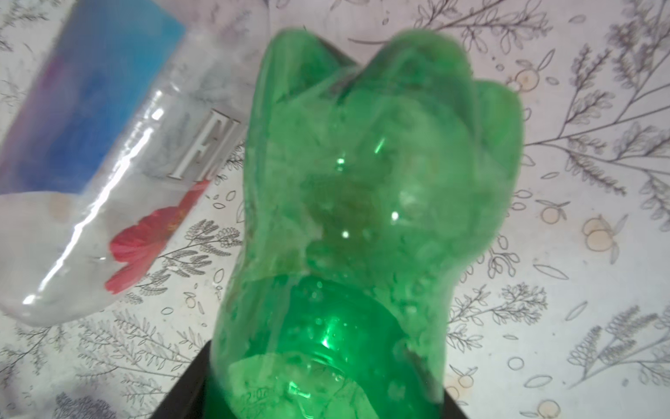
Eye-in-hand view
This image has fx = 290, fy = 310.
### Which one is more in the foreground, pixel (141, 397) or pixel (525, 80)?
pixel (525, 80)

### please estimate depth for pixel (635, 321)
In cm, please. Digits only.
13.8

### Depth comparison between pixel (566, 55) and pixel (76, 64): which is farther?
pixel (566, 55)

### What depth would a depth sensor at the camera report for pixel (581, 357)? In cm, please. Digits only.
14.2

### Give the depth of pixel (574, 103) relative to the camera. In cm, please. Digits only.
13.0

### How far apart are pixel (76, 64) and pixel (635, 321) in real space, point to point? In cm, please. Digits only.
23.7

